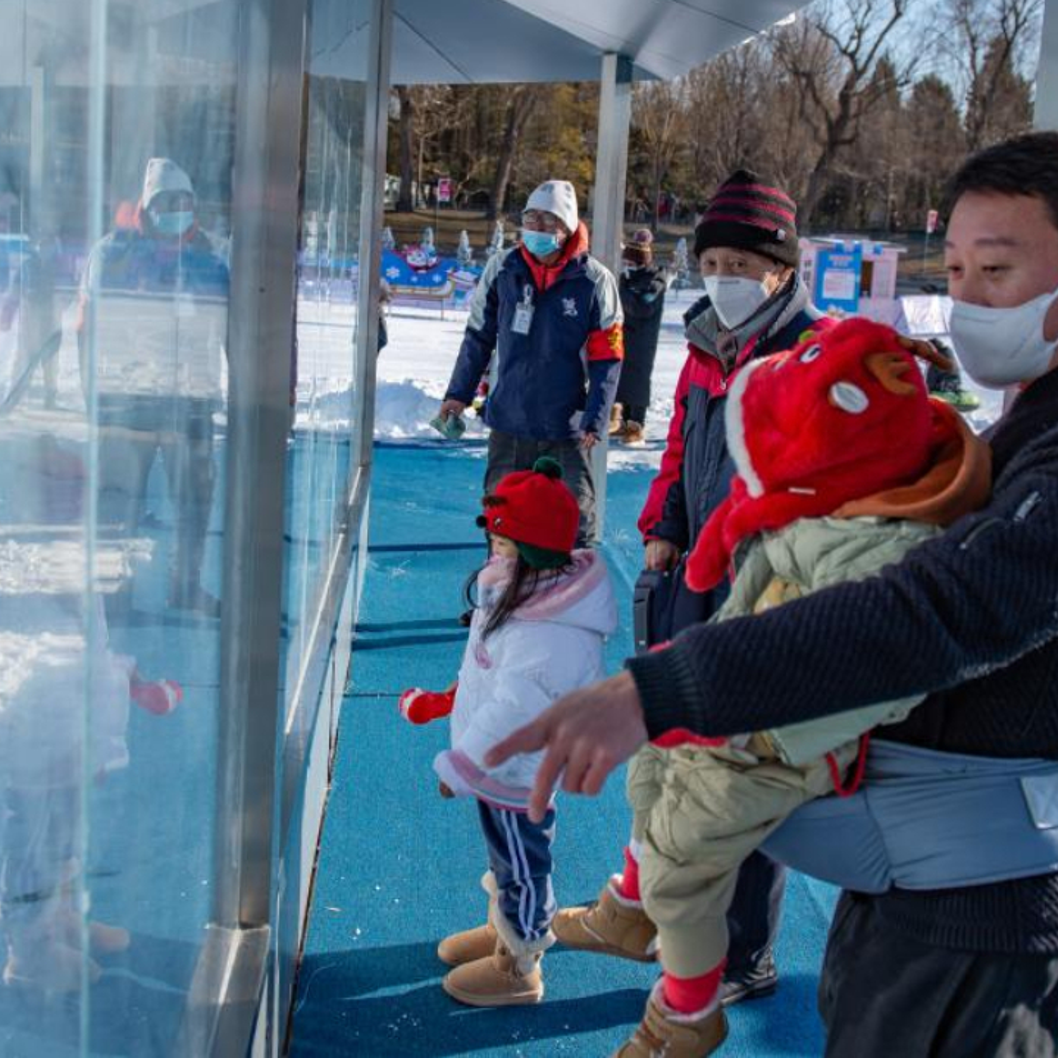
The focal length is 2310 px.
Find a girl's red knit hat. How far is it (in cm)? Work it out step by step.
Pixel: (534, 512)
Edge pixels: (503, 478), (570, 554)
Size in pixels = sqrt((570 - 503)**2 + (554 - 478)**2) = 101 px
Actual size ~ 18.0 cm
Distance from the camera = focal length * actual size / size in pixels = 2310 * 18.0 / 101 = 411.7 cm
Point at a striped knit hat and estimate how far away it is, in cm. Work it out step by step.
Pixel: (750, 219)
Edge pixels: (707, 206), (798, 232)
Size in pixels = sqrt((798 - 707)**2 + (232 - 206)**2) = 95 px
Actual size ~ 18.1 cm
Distance from the camera = focal length * actual size / size in pixels = 2310 * 18.1 / 95 = 440.1 cm
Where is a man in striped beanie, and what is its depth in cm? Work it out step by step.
Pixel: (681, 515)
Edge pixels: (723, 1002), (745, 169)
Size in pixels = sqrt((745 - 723)**2 + (1002 - 169)**2) = 833 px
Actual size ~ 159.9 cm
Distance from the camera = focal length * actual size / size in pixels = 2310 * 159.9 / 833 = 443.4 cm
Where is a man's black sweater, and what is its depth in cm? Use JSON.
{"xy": [998, 625], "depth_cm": 263.1}
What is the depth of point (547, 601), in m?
4.081
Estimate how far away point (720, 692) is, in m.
2.616
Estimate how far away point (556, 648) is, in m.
4.043
